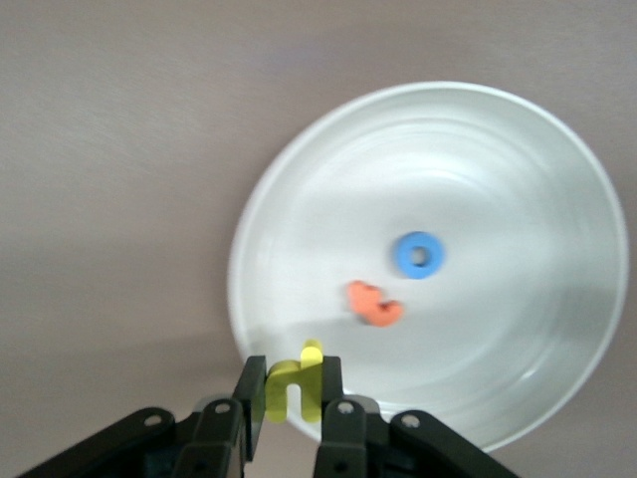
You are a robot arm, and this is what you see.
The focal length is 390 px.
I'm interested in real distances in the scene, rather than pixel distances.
| Euclidean the point at <138, 122>–the point at <334, 286> | 5.2 inches. |
| farther one between the point at <284, 368> and the point at <553, 170> | The point at <553, 170>. |
| the point at <359, 463> or the point at <138, 122> farther away | The point at <138, 122>. |
| the point at <354, 66> camera depth | 7.7 inches. |
| the point at <359, 463>–the point at <189, 295> distance | 6.0 inches. |
